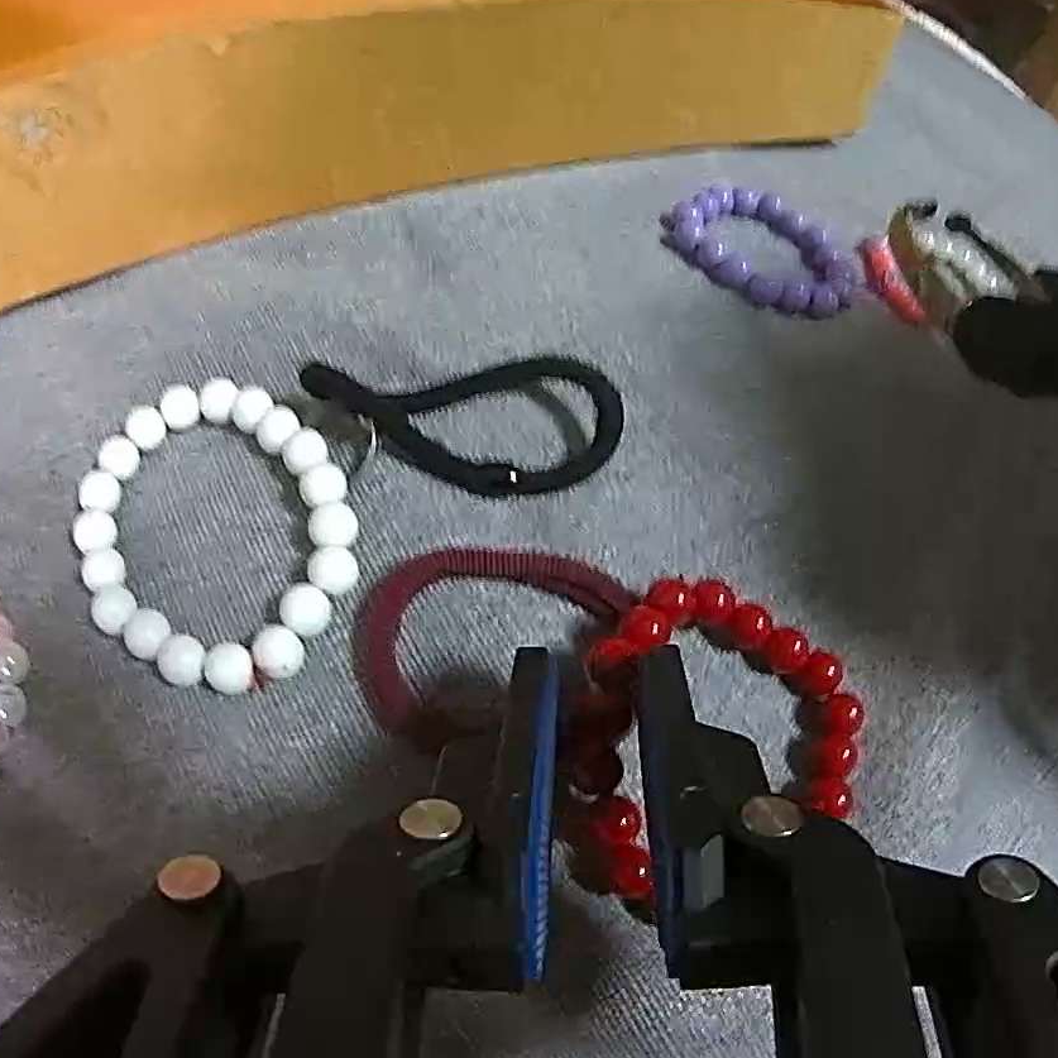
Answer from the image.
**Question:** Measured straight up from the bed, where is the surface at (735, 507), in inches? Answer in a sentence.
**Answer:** Relative to the bed, the height of the surface at (735, 507) is 0.0 in.

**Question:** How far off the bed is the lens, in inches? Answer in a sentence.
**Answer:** The lens's height over the bed is 5.3 in.

